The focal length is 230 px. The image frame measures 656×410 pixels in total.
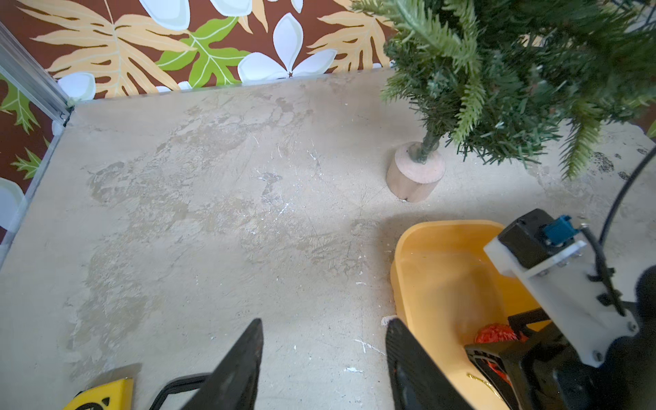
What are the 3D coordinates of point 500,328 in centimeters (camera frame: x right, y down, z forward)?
(19.9, 13.5, 26.1)

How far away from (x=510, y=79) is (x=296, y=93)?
1.357 ft

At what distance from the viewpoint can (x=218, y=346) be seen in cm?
25.9

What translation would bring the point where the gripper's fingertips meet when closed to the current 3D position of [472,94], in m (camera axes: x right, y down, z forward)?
(0.103, -0.122, 0.066)

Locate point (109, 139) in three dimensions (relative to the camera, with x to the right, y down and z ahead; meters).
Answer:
(-0.385, -0.106, 0.409)

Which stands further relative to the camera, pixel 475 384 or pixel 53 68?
pixel 53 68

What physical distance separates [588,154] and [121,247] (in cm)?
51.2

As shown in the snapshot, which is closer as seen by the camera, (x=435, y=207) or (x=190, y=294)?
(x=190, y=294)

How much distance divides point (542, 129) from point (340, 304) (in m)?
0.247

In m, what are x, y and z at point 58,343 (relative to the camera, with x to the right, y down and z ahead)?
(-0.298, 0.147, 0.256)

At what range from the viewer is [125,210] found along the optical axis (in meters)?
0.339

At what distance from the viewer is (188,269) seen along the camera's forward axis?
0.987 ft

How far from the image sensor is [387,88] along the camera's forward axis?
195mm

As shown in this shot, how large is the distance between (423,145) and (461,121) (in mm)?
170

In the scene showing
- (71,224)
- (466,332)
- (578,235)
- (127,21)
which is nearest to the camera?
(578,235)

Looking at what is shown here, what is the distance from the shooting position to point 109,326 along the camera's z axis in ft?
0.871

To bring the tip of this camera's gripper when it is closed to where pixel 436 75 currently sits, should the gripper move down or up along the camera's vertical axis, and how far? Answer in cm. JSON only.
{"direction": "up", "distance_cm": 12.9}

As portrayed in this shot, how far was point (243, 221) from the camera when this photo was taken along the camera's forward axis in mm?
337

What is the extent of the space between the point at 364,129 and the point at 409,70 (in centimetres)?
27.7

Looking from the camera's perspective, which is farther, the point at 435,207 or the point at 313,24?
the point at 313,24

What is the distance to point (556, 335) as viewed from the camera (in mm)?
167

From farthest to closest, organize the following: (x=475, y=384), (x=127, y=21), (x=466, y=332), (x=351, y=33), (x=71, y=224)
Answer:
1. (x=351, y=33)
2. (x=127, y=21)
3. (x=71, y=224)
4. (x=466, y=332)
5. (x=475, y=384)

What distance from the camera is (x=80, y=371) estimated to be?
244 millimetres

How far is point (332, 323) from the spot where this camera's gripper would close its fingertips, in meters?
0.199

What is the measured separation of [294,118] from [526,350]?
17.18 inches

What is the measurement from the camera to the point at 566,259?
0.161 m

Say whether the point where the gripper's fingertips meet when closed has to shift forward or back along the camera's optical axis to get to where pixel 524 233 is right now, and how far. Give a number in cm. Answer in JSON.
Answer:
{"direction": "forward", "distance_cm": 7.6}
